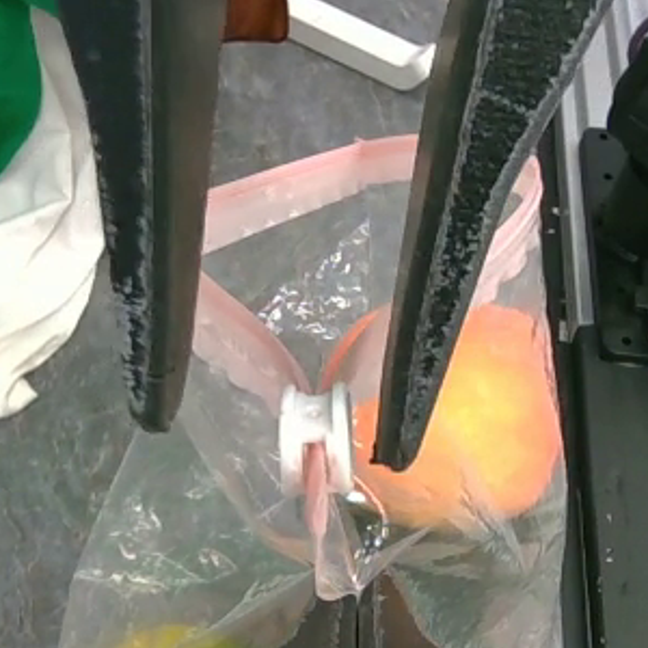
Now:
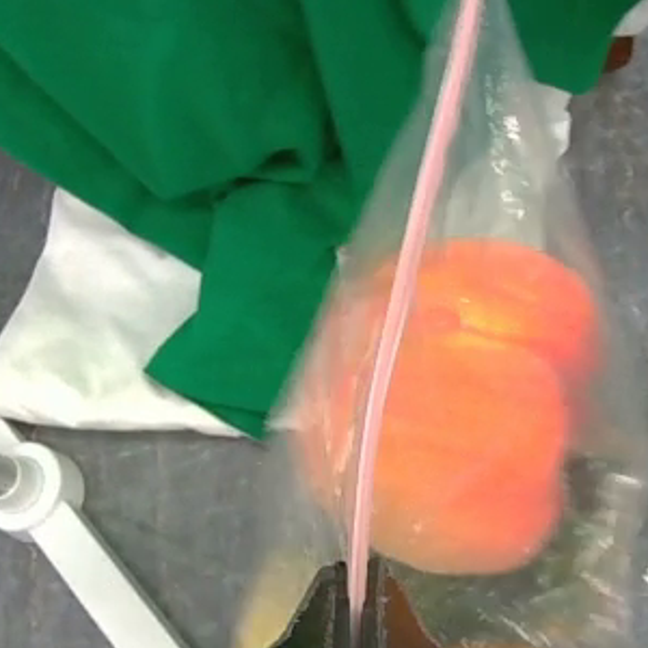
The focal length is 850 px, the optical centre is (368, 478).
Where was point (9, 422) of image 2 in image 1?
out of view
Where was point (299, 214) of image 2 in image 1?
out of view
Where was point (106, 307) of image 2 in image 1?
out of view
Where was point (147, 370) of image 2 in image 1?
out of view
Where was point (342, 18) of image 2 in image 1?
out of view
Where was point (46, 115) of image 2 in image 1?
out of view
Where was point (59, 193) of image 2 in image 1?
out of view
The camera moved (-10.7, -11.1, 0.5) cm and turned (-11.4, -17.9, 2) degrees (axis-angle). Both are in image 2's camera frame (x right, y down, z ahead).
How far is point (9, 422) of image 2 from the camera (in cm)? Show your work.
In image 1: out of view, so can't triangulate
Depth: about 54.6 cm
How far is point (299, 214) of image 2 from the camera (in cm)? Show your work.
In image 1: out of view, so can't triangulate
Depth: about 47.2 cm
